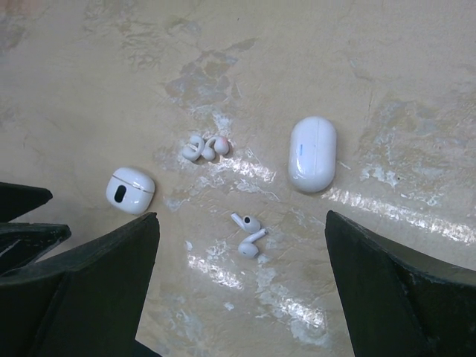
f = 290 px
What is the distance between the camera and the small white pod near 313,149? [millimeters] 246mm
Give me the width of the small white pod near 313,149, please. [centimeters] 3.9cm
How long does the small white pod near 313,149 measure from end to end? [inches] 2.6in
